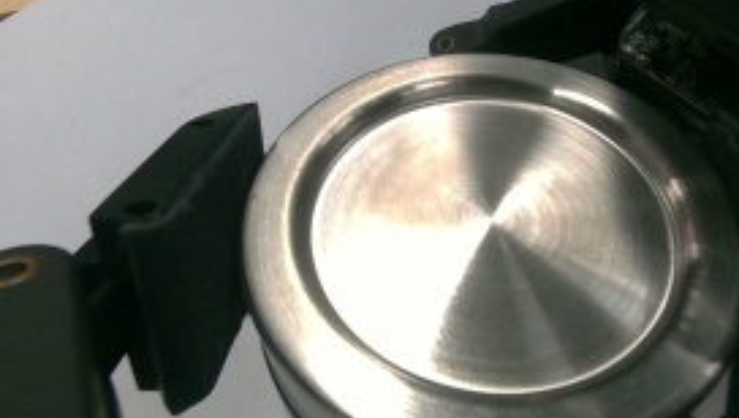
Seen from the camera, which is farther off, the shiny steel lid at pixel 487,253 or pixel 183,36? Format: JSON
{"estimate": "pixel 183,36"}
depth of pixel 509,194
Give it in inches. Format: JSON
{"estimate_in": 3.5}
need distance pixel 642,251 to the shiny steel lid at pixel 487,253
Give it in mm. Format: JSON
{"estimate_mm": 23}
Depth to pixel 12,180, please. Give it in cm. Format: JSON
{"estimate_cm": 30.6}
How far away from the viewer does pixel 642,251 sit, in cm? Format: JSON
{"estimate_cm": 8.2}
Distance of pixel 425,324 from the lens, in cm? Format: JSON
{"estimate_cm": 7.8}
